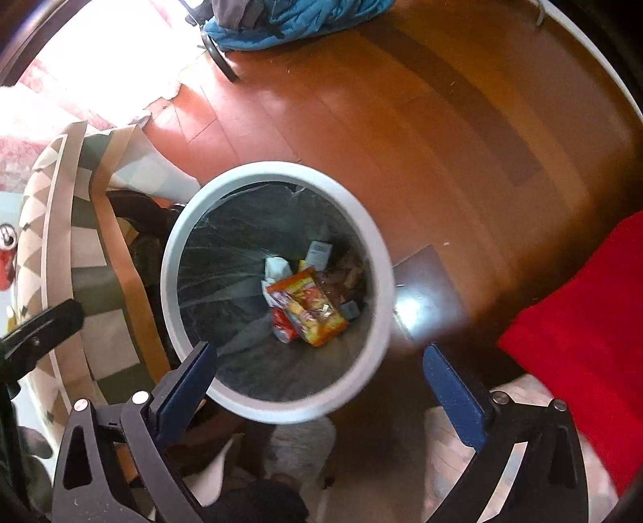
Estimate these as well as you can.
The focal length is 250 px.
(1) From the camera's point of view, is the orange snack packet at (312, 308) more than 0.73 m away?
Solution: no
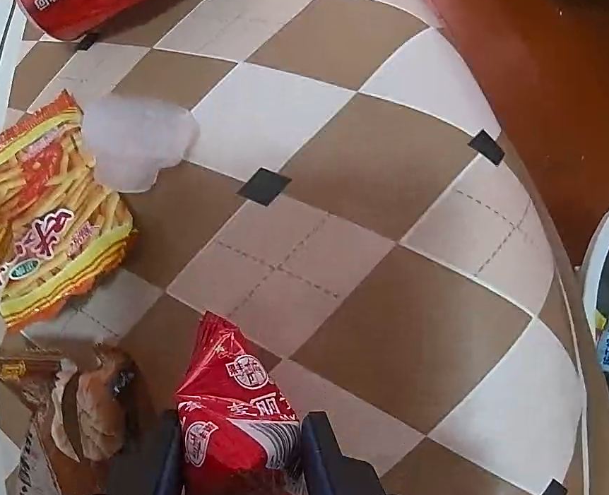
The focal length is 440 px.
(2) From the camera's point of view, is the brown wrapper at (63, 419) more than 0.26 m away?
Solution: no
